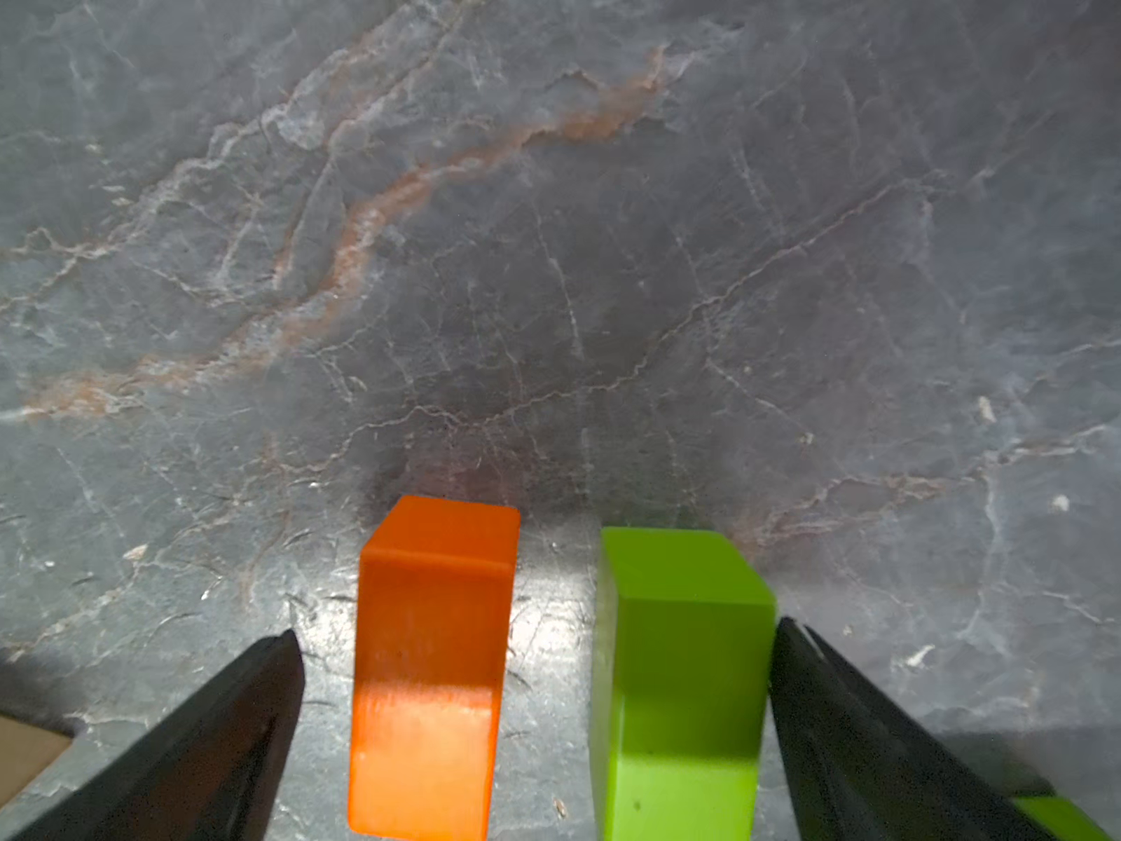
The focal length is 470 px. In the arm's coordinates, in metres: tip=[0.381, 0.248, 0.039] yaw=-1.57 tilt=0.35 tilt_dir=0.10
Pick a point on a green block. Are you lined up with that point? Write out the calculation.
Green block: at (681, 656)
Spot straight below the gripper: (545, 605)
Error right in the picture ≈ 0.024 m
Error up in the picture ≈ 0.010 m (measured in the arm's xy plane; from this camera angle, the point appears below the landing spot)
Picture right, in the arm's axes = (cos(yaw), sin(yaw)) = (cos(-1.57), sin(-1.57)) = (0.001, -1.000)
Picture up, in the arm's axes = (-sin(yaw), cos(yaw)) = (1.000, 0.001)
Move = error right × picture right + error up × picture up = 0.024 × (0.001, -1.000) + 0.010 × (1.000, 0.001) = (0.010, -0.024) m
New position = tip + move = (0.381, 0.248) + (0.010, -0.024) = (0.391, 0.224) m
Length of the move = √(0.010² + (-0.024)²) = 0.026 m
Lined up (within 0.02 m)? 0.026 ≥ 0.02, so no
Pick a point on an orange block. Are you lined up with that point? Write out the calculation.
Orange block: at (433, 642)
Spot straight below the gripper: (545, 605)
Error right in the picture ≈ -0.022 m
Error up in the picture ≈ 0.010 m (measured in the arm's xy plane; from this camera angle, the point appears below the landing spot)
Picture right, in the arm's axes = (cos(yaw), sin(yaw)) = (cos(-1.57), sin(-1.57)) = (0.001, -1.000)
Picture up, in the arm's axes = (-sin(yaw), cos(yaw)) = (1.000, 0.001)
Move = error right × picture right + error up × picture up = -0.022 × (0.001, -1.000) + 0.010 × (1.000, 0.001) = (0.010, 0.022) m
New position = tip + move = (0.381, 0.248) + (0.010, 0.022) = (0.391, 0.270) m
Length of the move = √(0.010² + 0.022²) = 0.024 m
Lined up (within 0.02 m)? 0.024 ≥ 0.02, so no
